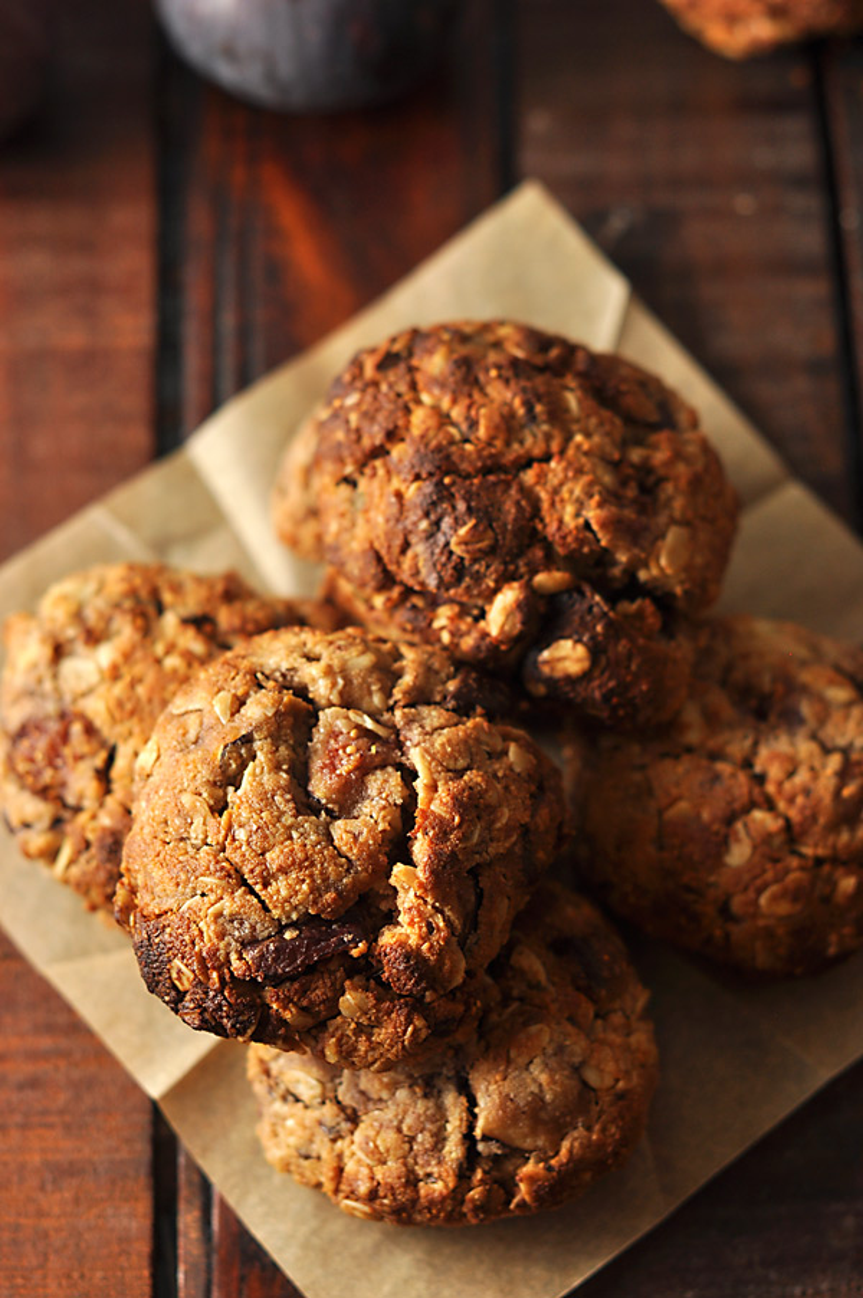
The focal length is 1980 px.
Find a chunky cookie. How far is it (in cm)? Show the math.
Position in the image: (517, 512)
Edge pixels: (314, 417), (706, 603)
Span in pixels = sqrt((706 - 314)^2 + (603 - 417)^2) = 434 px
True span ≈ 6.3 cm
Depth = focal length * true span / span in pixels = 1980 * 6.3 / 434 = 28.7 cm
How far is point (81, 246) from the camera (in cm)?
37.5
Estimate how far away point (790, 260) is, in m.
0.375
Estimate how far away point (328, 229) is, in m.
0.378
